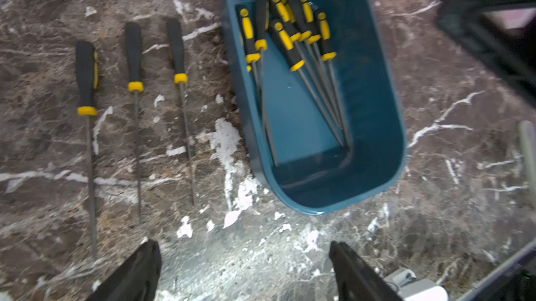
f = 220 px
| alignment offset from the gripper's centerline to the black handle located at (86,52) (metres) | left 0.14; up 0.06 |
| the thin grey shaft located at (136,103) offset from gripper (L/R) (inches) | left 4 |
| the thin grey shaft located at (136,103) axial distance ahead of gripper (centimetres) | 13 |
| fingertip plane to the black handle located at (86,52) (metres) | 0.13 |
